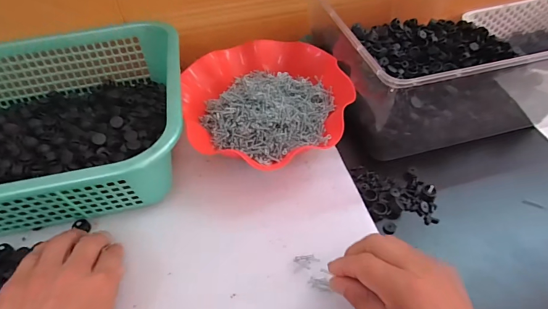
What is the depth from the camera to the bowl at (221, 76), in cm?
45.9
